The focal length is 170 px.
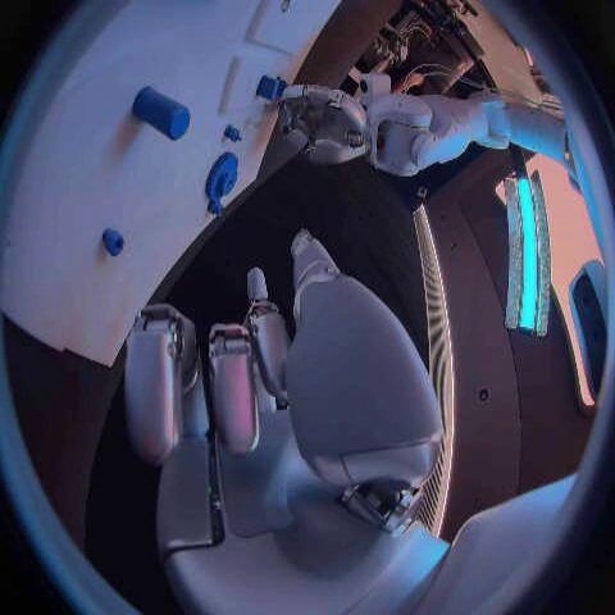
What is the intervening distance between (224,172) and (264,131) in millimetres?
114

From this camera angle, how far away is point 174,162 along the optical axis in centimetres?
11.3

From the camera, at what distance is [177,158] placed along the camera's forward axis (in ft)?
0.37

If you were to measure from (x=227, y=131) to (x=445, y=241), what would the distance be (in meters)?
2.73

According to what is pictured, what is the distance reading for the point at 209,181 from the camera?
0.604 feet

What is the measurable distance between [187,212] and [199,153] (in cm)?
6.9

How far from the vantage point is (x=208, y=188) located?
0.19m

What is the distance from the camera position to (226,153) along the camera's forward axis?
183 mm

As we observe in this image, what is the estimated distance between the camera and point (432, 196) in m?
2.13

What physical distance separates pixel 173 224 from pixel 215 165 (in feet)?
0.26

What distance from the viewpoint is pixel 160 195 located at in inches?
4.72

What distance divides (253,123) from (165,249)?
18.5cm

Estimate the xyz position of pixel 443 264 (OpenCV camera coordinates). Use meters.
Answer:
(1.878, -0.453, 1.845)

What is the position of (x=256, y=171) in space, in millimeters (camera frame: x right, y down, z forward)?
(-104, -242, 333)

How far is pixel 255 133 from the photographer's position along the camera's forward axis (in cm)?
21.8

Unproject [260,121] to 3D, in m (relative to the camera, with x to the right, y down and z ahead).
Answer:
(-0.066, -0.228, 0.203)

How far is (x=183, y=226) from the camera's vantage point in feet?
0.63

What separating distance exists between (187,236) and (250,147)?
0.509ft
